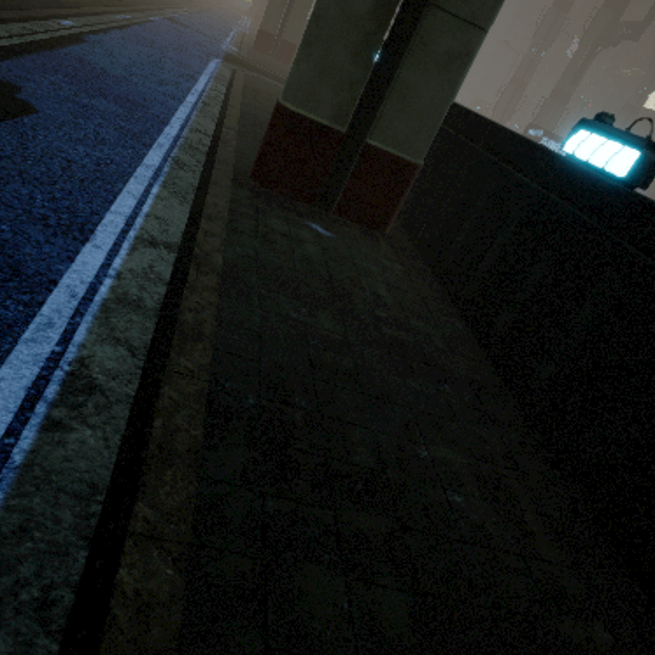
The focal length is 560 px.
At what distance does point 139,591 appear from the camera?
84.9 inches

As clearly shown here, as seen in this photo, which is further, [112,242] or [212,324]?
[112,242]

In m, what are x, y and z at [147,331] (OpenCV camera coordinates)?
(-1.24, 0.03, 3.78)

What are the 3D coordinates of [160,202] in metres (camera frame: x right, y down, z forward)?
(-1.77, -1.32, 5.82)

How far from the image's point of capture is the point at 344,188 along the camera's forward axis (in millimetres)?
8114

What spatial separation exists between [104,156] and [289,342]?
140 inches

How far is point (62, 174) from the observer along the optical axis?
536cm

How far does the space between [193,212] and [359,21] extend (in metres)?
3.30

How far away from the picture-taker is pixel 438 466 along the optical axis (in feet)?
12.7

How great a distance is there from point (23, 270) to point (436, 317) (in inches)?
167

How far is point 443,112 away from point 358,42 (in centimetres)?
152

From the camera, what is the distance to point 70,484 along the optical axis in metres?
2.47

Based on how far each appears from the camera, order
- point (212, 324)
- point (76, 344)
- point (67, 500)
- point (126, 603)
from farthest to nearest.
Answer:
1. point (212, 324)
2. point (76, 344)
3. point (67, 500)
4. point (126, 603)

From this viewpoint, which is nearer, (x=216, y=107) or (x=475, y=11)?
(x=475, y=11)

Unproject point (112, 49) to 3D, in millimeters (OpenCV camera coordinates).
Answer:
(-4846, -6236, 12432)

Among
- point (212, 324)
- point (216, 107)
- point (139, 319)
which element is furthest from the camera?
point (216, 107)

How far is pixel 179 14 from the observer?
3002 cm

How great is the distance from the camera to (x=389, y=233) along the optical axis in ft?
28.6

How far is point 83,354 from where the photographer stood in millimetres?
3241

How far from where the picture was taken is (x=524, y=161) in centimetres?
679

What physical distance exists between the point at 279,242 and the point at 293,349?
7.39ft

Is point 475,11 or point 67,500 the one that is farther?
point 475,11

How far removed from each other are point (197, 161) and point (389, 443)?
17.9 ft
